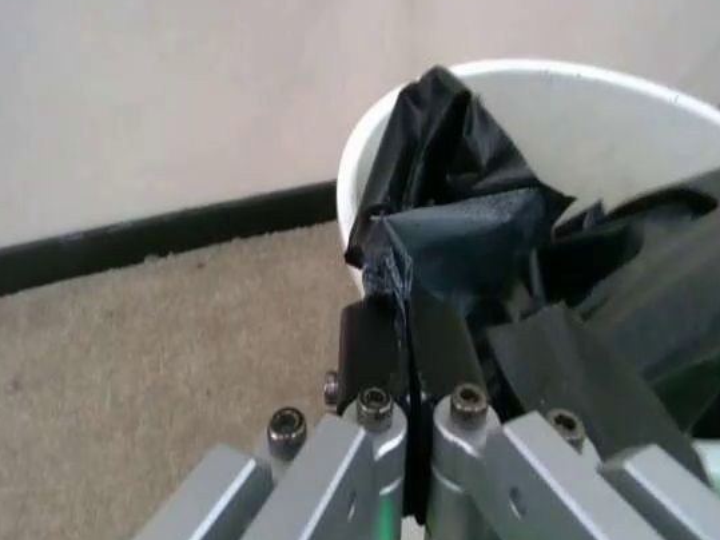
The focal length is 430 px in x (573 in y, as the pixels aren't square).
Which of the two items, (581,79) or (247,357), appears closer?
(581,79)

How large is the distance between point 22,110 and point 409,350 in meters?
0.573

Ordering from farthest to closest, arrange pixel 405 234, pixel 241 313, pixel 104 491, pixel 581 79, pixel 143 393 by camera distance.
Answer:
pixel 241 313 > pixel 143 393 > pixel 104 491 > pixel 581 79 > pixel 405 234

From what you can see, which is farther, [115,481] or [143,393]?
[143,393]

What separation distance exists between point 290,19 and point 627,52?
0.507 metres

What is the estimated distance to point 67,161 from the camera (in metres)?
0.530

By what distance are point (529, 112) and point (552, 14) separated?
349 millimetres

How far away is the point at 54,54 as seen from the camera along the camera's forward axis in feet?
1.547

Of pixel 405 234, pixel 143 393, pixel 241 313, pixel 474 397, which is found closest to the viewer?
pixel 474 397

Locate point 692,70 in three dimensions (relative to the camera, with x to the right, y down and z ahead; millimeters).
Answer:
(537, -241, 708)

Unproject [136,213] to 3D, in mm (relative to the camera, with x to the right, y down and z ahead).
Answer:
(-304, -58, 586)

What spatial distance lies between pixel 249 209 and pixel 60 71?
0.247 metres

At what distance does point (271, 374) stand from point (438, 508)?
0.436 metres

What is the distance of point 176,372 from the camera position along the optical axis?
508mm

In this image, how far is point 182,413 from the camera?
18.62 inches

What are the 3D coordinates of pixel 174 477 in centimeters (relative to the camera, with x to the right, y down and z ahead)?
(-18.6, 15.6, 42.5)

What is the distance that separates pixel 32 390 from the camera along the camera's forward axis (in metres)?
0.493

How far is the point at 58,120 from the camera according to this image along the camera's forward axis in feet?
1.656

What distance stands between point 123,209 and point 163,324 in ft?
0.440

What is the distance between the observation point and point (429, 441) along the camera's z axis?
3.60 inches

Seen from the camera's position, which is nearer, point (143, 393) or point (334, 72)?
point (143, 393)

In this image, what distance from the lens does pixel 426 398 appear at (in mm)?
90

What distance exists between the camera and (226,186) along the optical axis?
60.2 cm
